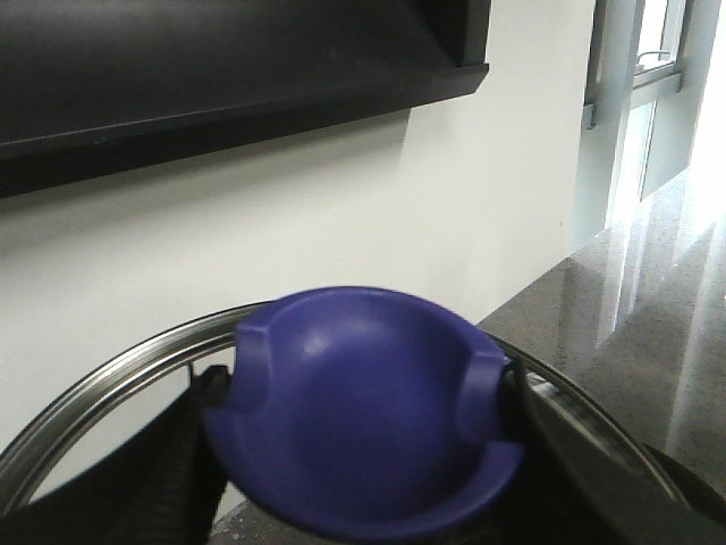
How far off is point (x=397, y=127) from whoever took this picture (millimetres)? 489 millimetres
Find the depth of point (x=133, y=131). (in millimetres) 248 millimetres
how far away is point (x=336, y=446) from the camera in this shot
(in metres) 0.101 metres
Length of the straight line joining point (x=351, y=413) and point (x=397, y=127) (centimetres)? 40.7 centimetres
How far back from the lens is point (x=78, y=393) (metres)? 0.155 metres
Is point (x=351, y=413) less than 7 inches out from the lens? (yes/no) yes
